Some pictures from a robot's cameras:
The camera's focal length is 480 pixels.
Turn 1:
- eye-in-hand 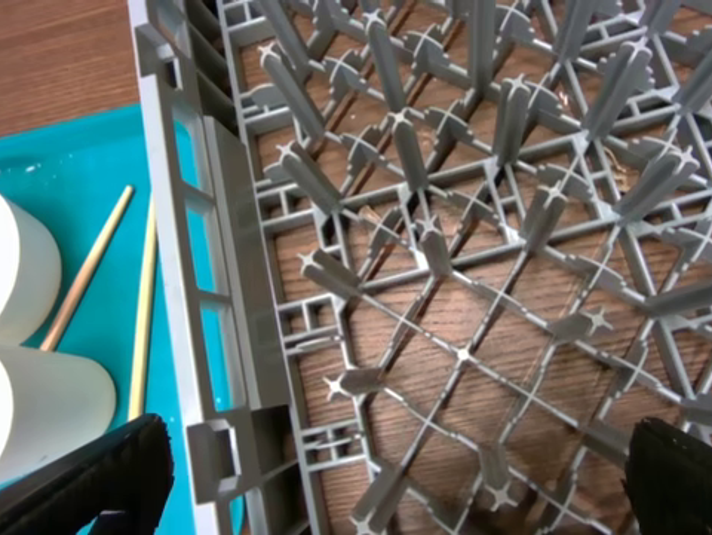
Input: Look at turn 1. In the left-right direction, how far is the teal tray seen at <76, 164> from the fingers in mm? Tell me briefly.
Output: 232 millimeters to the left, approximately.
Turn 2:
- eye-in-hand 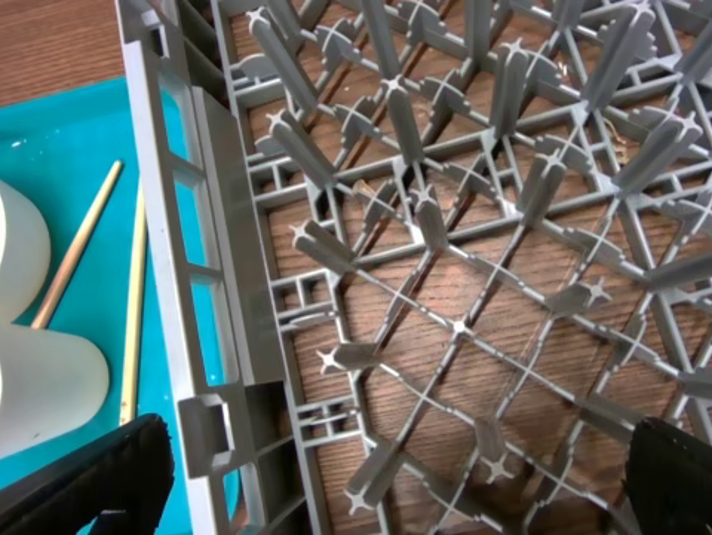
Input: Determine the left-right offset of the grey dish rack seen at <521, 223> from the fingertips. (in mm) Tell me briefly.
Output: 67 millimeters to the right or so.
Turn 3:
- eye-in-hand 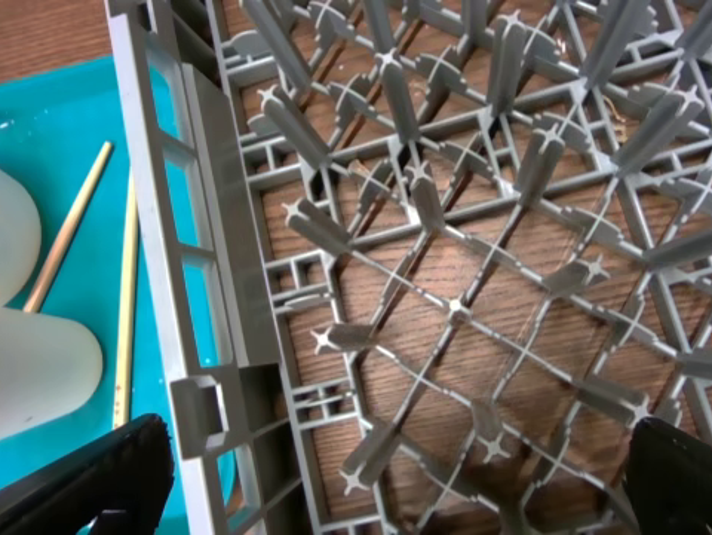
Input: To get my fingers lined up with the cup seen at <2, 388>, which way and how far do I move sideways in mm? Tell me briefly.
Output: 180 millimeters to the left, roughly.
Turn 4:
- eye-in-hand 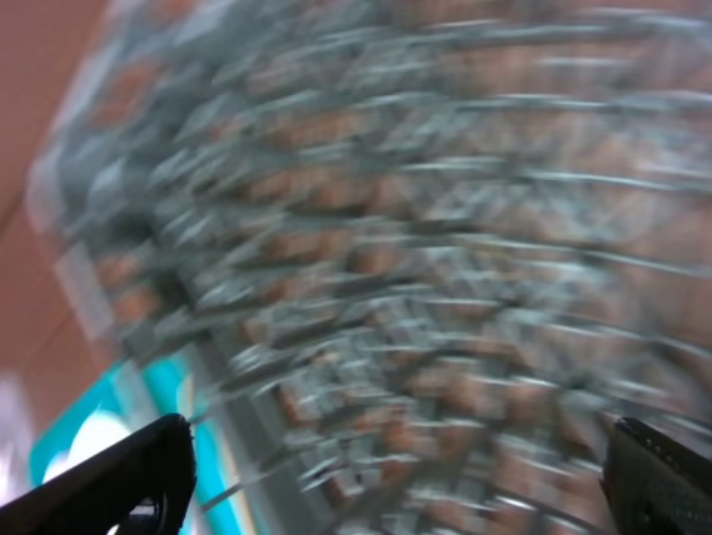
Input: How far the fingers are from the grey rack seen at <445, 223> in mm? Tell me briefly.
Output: The grey rack seen at <445, 223> is 213 millimeters away.
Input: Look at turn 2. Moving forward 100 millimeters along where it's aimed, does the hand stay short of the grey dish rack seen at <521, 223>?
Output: Yes.
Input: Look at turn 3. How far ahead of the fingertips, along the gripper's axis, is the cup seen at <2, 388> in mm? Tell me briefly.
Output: Looks like 100 millimeters.
